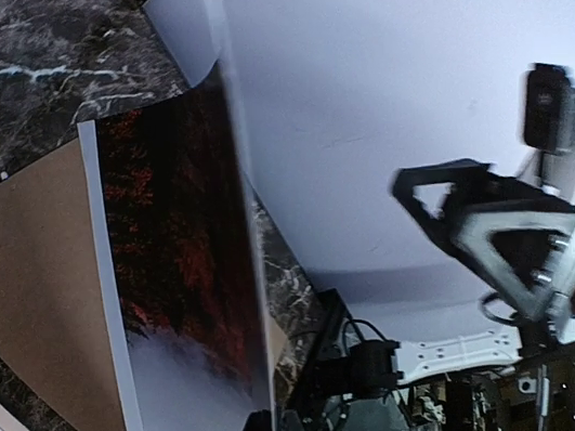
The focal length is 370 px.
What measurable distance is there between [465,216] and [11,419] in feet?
1.129

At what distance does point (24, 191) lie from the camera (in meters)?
0.293

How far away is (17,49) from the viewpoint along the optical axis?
0.328 m

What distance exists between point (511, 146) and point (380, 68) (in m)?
0.258

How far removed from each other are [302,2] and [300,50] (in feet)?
0.278

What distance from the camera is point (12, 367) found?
228mm

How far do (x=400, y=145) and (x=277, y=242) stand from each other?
269mm

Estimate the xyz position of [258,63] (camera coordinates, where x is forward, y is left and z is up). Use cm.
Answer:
(62.2, 4.9, 27.0)

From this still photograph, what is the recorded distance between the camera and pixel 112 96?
440 millimetres

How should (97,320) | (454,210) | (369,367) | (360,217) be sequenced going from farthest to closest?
1. (360,217)
2. (369,367)
3. (97,320)
4. (454,210)

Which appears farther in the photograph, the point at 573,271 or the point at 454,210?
the point at 454,210

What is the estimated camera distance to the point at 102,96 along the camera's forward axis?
0.425 meters

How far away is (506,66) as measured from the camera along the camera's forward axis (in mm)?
499

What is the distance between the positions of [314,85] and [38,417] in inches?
23.74

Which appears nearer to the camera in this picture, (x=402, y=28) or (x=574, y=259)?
(x=574, y=259)

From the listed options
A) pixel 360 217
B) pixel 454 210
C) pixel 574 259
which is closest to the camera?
pixel 574 259

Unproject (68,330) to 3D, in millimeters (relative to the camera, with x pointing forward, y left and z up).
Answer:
(285, 198, -104)

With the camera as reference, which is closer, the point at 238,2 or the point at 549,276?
the point at 549,276

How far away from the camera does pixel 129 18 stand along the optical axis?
0.524 metres

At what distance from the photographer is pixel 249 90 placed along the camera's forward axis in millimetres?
645

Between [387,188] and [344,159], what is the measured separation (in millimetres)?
92

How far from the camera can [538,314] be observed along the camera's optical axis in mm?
169

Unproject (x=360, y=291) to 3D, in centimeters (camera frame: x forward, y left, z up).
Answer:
(75.1, -15.1, -15.7)
